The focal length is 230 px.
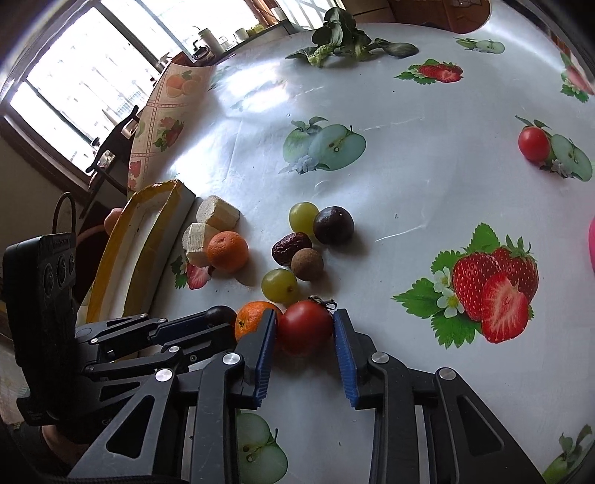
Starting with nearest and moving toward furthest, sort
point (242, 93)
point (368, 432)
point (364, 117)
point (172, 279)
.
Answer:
point (368, 432)
point (364, 117)
point (172, 279)
point (242, 93)

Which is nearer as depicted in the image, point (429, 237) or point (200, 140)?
point (429, 237)

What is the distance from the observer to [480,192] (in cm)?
12.2

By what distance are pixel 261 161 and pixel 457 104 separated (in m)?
0.226

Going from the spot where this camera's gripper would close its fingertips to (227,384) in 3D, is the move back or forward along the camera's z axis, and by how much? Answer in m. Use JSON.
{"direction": "back", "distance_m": 0.064}

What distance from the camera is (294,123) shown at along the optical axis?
0.235 metres

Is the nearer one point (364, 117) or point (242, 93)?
point (364, 117)

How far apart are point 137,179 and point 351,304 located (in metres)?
0.541

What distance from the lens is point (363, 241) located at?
0.501 feet

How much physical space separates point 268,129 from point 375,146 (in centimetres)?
14.3

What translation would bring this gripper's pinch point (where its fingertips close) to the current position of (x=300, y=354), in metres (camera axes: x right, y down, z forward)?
(-0.003, 0.018, -0.010)

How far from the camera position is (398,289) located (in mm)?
127

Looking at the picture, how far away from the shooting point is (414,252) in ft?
0.432

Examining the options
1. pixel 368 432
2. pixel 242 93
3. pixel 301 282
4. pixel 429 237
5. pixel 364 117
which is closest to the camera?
pixel 368 432

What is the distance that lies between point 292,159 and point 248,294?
0.461 ft

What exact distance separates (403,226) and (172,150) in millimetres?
459

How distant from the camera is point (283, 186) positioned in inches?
8.45

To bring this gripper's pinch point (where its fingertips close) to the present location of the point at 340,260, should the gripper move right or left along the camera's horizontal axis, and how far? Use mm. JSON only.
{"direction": "right", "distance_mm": 24}

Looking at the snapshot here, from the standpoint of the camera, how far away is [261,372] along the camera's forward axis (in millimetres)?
74

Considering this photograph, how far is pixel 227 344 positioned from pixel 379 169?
0.588ft

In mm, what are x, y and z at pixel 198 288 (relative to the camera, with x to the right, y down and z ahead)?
(-105, 32, 211)

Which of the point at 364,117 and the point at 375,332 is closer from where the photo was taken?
the point at 375,332

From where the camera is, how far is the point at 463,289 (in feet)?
0.348

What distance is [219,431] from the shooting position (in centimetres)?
4.4

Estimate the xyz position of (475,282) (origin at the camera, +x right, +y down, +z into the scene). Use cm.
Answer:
(9.9, 1.5, 10.4)

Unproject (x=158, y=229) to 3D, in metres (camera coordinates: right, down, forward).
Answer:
(-0.178, -0.032, 0.240)

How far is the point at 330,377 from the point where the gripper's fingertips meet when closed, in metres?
0.039
